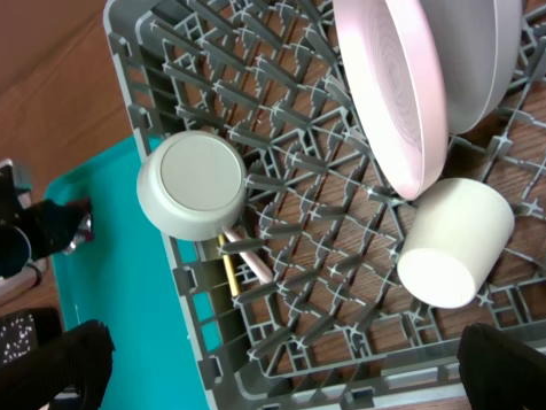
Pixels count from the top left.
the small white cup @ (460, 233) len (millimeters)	103
